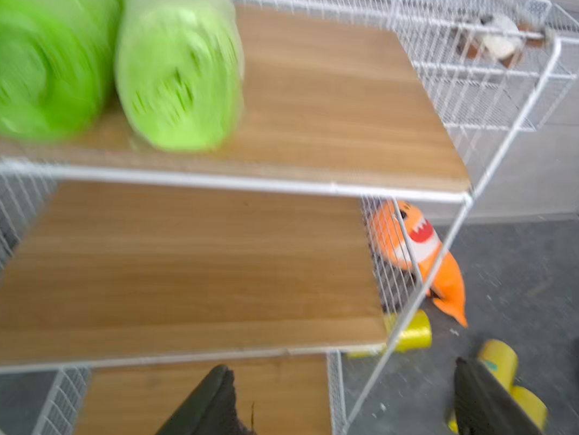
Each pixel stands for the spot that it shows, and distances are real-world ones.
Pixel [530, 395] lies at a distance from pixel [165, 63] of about 57.2 cm.
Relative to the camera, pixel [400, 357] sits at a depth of 54.1 cm.
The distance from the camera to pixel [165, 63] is 13.7 cm.
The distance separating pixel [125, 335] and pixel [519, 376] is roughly 54.9 cm.
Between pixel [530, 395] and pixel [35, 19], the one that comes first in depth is pixel [35, 19].
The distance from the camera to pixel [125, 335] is 28.1 cm.
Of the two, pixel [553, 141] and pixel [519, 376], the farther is pixel [553, 141].
